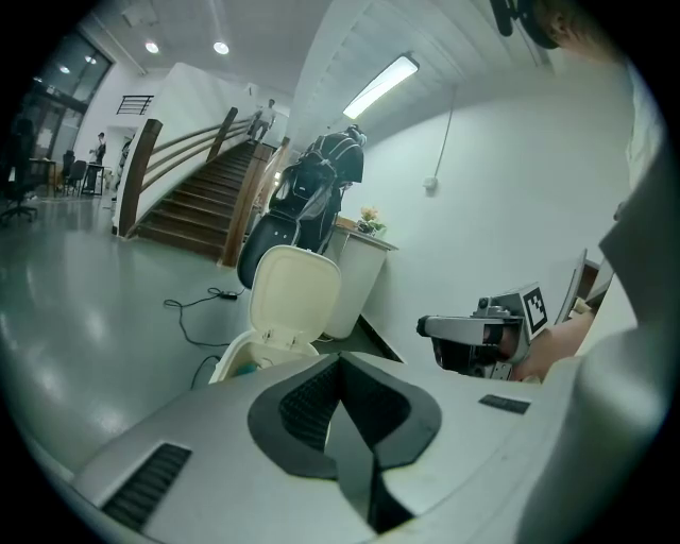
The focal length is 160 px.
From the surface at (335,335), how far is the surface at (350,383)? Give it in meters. 1.111 meters
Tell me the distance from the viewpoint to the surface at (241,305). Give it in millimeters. 1060 millimeters
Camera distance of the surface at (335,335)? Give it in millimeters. 1122 millimeters
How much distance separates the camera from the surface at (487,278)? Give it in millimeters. 667 millimeters
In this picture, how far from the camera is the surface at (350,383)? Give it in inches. 3.4 inches
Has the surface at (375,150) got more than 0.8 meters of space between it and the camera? yes
